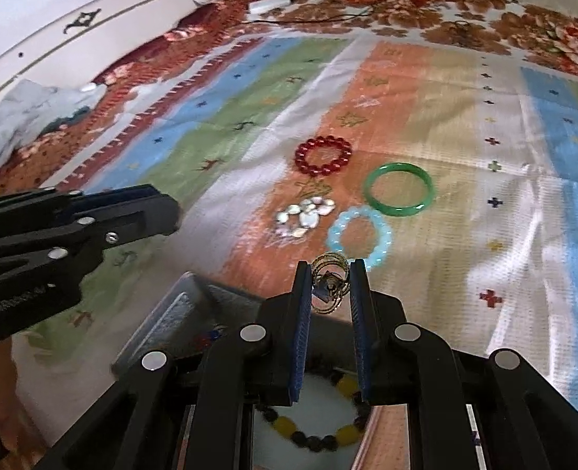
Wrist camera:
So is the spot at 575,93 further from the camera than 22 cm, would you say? yes
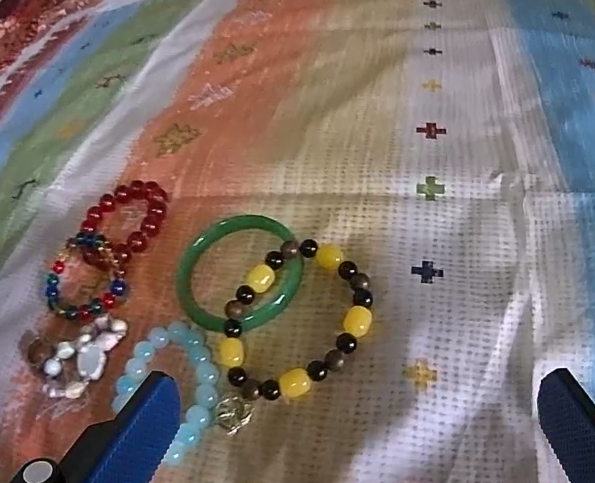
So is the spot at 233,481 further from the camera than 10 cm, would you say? yes
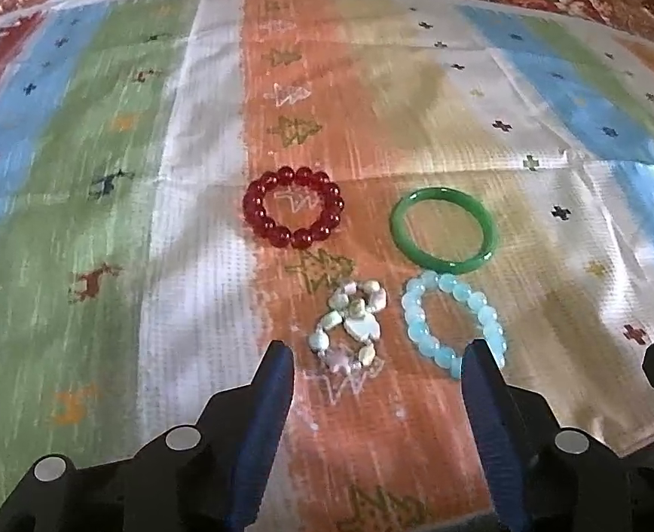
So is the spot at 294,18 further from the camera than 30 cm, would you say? yes
